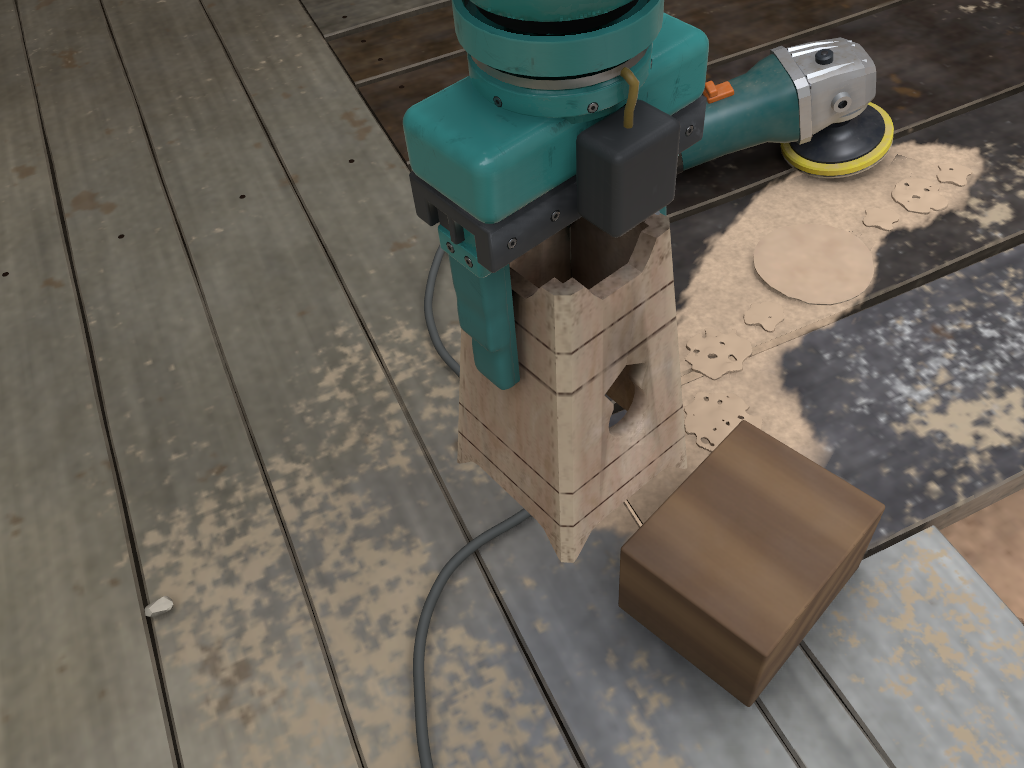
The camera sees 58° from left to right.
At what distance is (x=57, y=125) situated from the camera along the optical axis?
0.996 meters

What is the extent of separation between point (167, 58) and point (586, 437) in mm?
885

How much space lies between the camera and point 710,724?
1.770 ft

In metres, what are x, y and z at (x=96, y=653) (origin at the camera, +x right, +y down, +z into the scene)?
(-0.269, 0.175, 0.596)

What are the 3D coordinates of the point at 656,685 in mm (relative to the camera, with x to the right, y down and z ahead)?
(87, 183, 556)

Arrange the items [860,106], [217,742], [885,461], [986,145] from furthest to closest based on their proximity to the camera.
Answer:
[986,145] > [860,106] > [885,461] > [217,742]

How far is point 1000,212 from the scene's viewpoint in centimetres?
80.3

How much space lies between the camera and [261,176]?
91.1cm

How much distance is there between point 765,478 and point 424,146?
0.335 m

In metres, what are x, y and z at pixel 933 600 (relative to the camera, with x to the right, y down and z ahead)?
(0.265, 0.136, 0.579)

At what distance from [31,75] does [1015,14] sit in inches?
43.87

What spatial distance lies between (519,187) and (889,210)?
60.9cm

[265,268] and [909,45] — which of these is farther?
[909,45]

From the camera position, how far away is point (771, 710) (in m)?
0.542

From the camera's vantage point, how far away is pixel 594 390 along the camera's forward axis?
397 millimetres

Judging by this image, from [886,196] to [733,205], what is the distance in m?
0.136

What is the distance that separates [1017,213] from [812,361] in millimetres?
262

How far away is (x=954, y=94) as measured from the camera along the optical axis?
0.918m

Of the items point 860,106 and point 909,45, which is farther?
point 909,45

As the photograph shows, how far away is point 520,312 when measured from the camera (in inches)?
14.88

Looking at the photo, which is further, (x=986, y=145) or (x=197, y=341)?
(x=986, y=145)

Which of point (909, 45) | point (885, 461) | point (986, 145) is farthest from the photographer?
point (909, 45)

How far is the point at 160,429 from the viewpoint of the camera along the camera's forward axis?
712 millimetres
